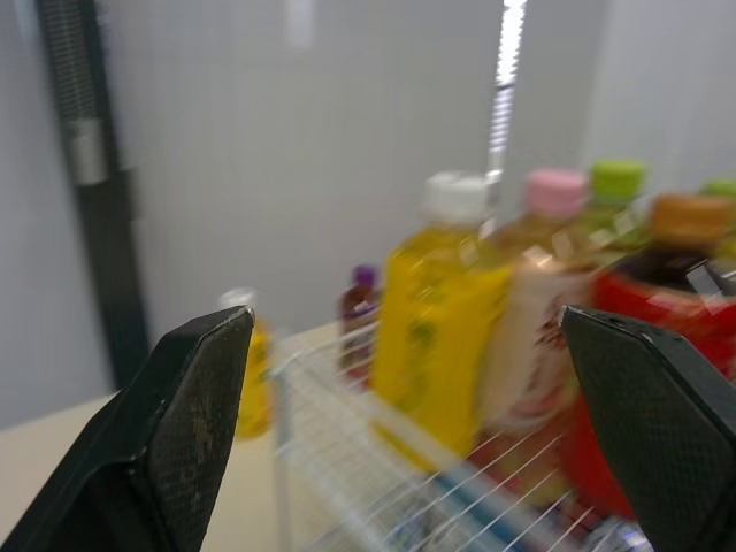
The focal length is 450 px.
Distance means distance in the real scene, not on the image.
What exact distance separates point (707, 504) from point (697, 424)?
1.1 centimetres

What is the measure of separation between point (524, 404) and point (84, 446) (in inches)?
8.30

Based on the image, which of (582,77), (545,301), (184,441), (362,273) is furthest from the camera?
(582,77)

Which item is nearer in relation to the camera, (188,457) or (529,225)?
(188,457)

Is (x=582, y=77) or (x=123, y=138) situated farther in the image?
(x=582, y=77)

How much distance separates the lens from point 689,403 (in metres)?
0.063

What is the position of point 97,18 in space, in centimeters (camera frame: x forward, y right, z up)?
(53.4, -32.8, 30.9)

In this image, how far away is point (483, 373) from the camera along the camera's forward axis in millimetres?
226

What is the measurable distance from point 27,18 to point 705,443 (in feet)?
2.328

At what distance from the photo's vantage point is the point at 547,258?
20.8 centimetres

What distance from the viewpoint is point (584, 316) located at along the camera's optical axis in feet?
0.313

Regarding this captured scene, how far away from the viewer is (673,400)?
2.61 inches

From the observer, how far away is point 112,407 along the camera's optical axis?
0.207ft

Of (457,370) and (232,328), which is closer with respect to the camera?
(232,328)

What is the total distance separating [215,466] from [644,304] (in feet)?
0.543

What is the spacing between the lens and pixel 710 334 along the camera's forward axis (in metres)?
0.168

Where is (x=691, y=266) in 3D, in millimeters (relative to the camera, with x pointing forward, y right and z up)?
(192, 138, 4)

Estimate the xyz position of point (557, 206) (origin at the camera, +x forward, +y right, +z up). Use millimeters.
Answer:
(232, 96, 36)

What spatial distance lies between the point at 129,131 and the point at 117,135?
0.019 metres

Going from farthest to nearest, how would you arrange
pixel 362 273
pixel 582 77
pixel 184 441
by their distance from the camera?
1. pixel 582 77
2. pixel 362 273
3. pixel 184 441

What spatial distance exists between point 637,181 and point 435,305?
136 millimetres

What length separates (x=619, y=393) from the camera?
0.259 ft

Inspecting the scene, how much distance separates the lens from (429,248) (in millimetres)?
223
